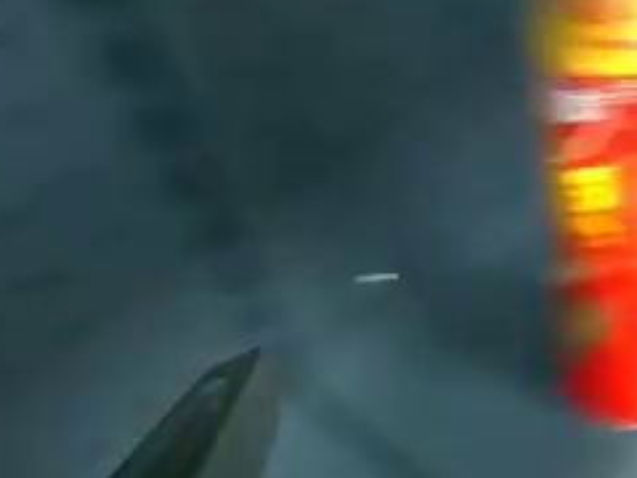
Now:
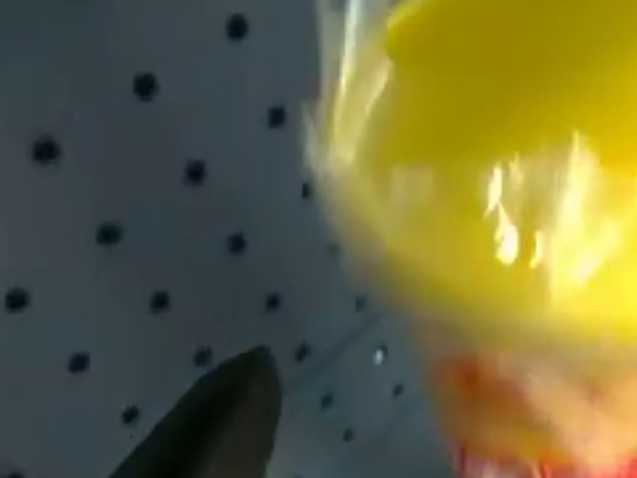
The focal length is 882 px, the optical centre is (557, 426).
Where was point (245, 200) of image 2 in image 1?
[372, 39]
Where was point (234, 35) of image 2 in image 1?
out of view
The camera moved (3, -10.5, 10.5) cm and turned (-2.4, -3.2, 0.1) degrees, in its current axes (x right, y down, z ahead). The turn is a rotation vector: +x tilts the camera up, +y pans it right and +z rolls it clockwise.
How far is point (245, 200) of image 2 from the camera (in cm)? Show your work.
Same point in image 1: (372, 39)
Lens distortion: small
Corrected for the turn = (372, 39) rotated by (2.4, 3.2, -0.1) degrees = (419, -1)
Parallax in y = -1 − 200 = -201 px
Pixels from centre = -1 − 426 = -427 px
Depth = (focal length × move down − pixels from centre × move ahead) ÷ parallax = (882 × (-10.5) − (-427) × 10.5) ÷ (-201) = (-9261 − (-4483.5)) ÷ (-201) = -4777.5 ÷ (-201) = 23.8 cm
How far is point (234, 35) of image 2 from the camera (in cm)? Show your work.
Same point in image 1: out of view, so can't triangulate
Estimated depth ≈ 20.7 cm
